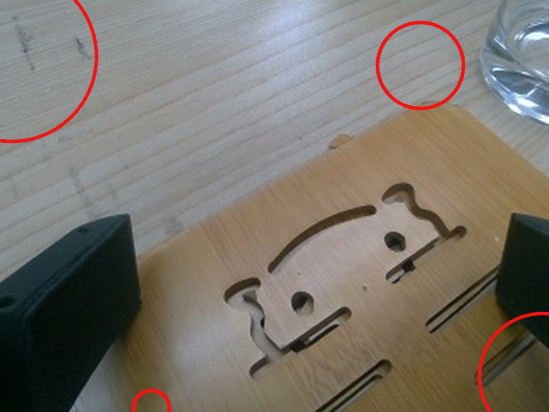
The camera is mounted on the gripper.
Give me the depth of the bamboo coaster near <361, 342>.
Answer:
3.3 inches.
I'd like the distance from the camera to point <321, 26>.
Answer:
6.5 inches.
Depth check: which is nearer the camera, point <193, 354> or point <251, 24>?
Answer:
Point <193, 354>.
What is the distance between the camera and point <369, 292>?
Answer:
3.5 inches.
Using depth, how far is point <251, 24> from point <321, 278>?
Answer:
5.0 inches.
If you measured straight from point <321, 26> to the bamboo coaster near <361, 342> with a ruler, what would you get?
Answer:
5.5 inches.
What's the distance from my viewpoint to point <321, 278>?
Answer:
3.6 inches.
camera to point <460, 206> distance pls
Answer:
3.9 inches.
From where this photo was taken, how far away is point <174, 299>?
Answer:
3.6 inches.
